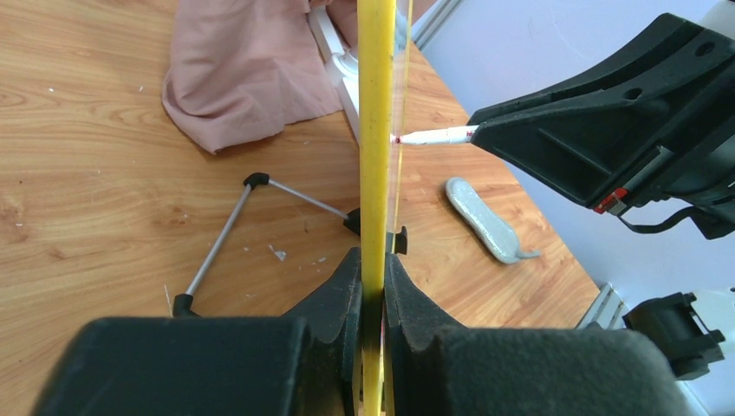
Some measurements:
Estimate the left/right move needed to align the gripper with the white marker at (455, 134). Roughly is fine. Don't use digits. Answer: five centimetres to the right
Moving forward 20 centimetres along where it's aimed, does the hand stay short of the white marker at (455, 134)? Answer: nope
